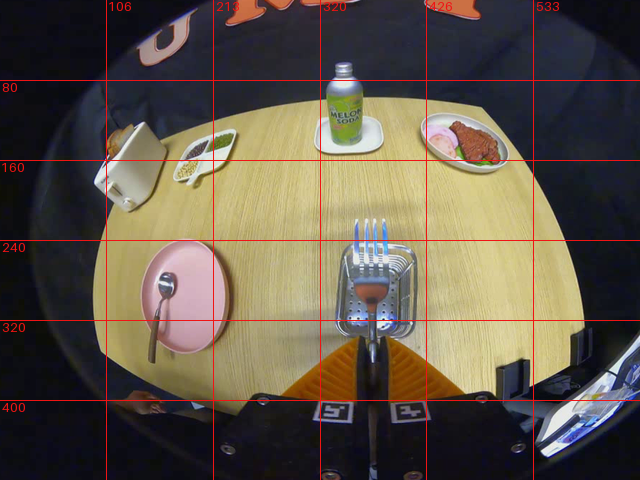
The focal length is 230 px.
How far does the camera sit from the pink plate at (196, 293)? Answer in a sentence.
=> The pink plate at (196, 293) sits about 343 mm away.
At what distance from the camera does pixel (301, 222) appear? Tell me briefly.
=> Looks like 377 mm.
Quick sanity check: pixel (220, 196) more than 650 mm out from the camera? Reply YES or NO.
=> NO.
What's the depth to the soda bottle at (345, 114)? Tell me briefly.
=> 351 mm, roughly.
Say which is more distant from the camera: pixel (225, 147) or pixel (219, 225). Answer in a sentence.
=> Pixel (225, 147) is further.
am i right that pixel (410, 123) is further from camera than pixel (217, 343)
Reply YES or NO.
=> YES.
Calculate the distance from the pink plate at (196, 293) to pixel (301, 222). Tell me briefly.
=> 225 mm
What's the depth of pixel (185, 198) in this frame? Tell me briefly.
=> Depth: 462 mm.
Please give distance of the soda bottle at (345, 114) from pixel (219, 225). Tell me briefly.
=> roughly 313 mm
